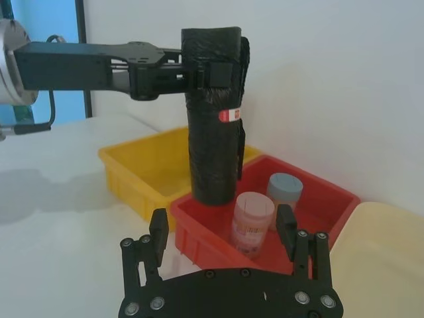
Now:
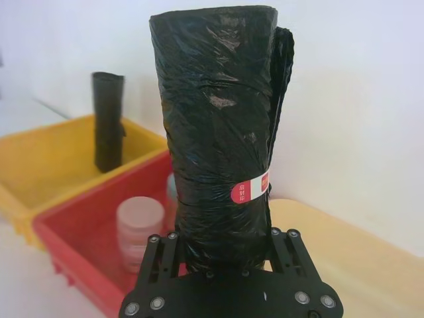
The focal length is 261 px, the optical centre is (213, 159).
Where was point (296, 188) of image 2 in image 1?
[389, 192]
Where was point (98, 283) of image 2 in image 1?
[234, 255]
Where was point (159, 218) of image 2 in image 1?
[273, 209]
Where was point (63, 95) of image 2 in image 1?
[156, 111]
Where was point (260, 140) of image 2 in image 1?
on the gripper
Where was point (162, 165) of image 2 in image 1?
[255, 169]
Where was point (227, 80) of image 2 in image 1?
moved
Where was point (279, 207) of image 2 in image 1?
[373, 209]
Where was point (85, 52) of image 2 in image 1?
hidden
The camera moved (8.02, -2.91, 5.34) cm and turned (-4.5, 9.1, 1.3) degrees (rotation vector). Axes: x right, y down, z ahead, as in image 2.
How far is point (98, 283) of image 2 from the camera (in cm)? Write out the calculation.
Match in image 1: (234, 255)
Lens distortion: small
With the camera's turn undone = (234, 255) rotated by (4.5, -9.1, -1.3) degrees = (194, 232)
Shift in x = 194 − 98 = 96 px
Pixels from centre = 194 − 213 = -19 px
Depth = (focal length × move right − pixels from centre × move ahead) / shift = (261 × 8.02 − (-19) × 5.34) / 96 = (2093.22 − (-101.46)) / 96 = 2194.68 / 96 = 22.9 cm
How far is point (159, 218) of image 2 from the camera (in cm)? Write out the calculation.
Match in image 1: (273, 209)
Lens distortion: small
With the camera's turn undone = (273, 209) rotated by (4.5, -9.1, -1.3) degrees = (231, 186)
Shift in x = 231 − 159 = 72 px
Pixels from centre = 231 − 213 = 18 px
Depth = (focal length × move right − pixels from centre × move ahead) / shift = (261 × 8.02 − 18 × 5.34) / 72 = (2093.22 − 96.12) / 72 = 1997.1 / 72 = 27.7 cm
